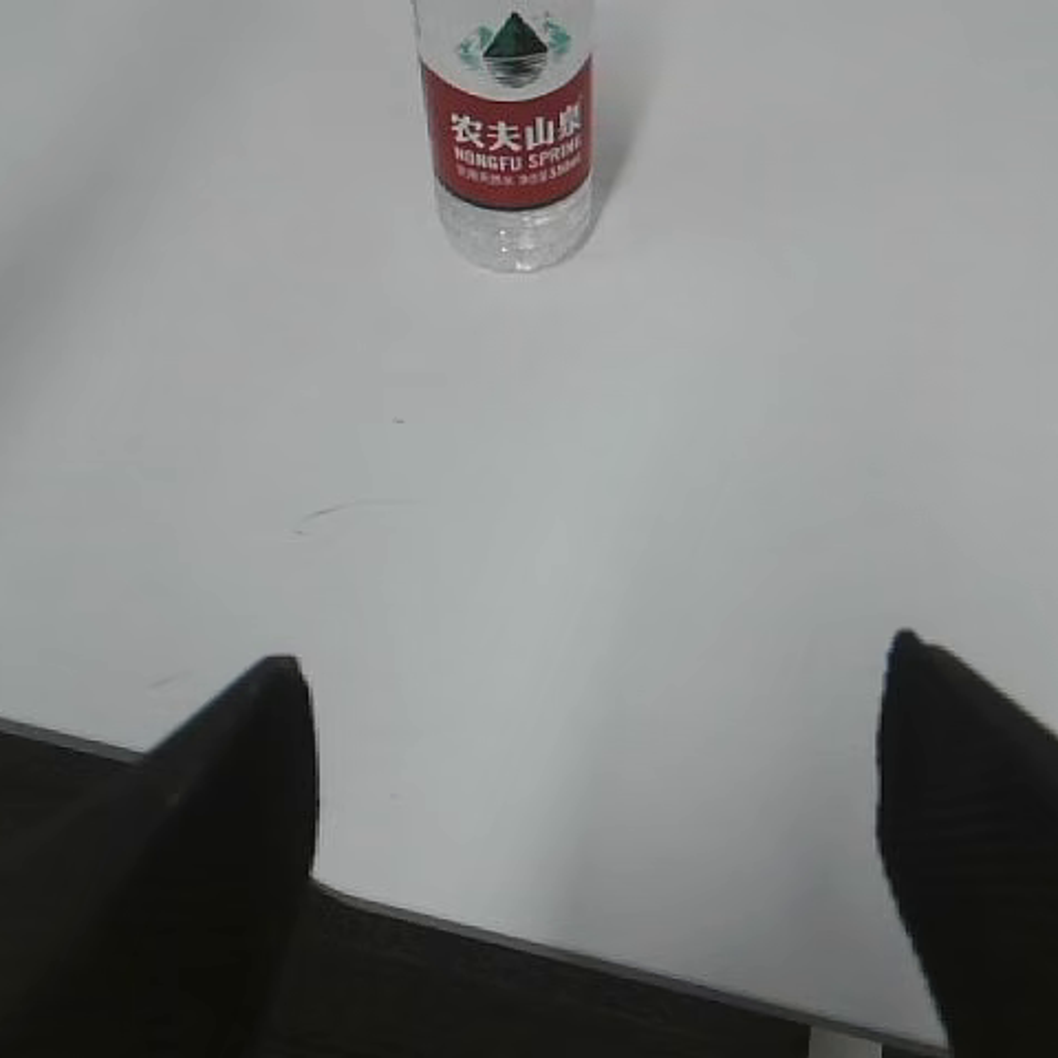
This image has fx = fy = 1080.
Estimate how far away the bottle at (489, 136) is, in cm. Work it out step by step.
True size ≈ 6.6 cm
Endpoints: (427, 137), (593, 135)
Apparent size = √((593 - 427)² + (137 - 135)²) = 166 px
Depth = focal length × true size / apparent size = 1080 × 6.6 / 166 = 42.9 cm
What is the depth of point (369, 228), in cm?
47.5
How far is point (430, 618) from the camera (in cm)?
37.9
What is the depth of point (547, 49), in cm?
39.2
